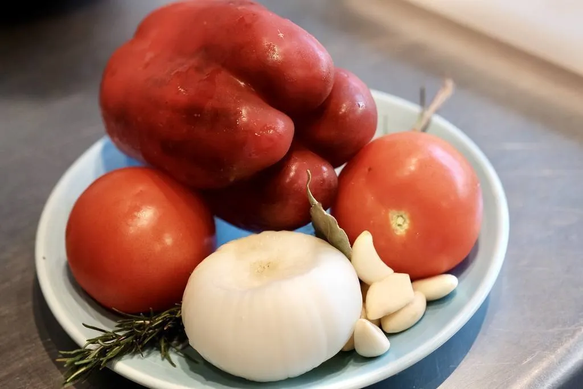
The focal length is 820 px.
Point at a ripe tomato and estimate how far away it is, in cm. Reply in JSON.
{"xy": [138, 240], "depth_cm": 39.7}
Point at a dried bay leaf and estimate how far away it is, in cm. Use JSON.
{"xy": [326, 224], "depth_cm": 39.0}
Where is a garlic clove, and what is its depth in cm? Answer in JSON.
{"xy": [388, 295], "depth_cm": 39.0}
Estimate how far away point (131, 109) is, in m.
0.420
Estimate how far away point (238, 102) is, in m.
0.395
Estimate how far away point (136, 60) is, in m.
0.434
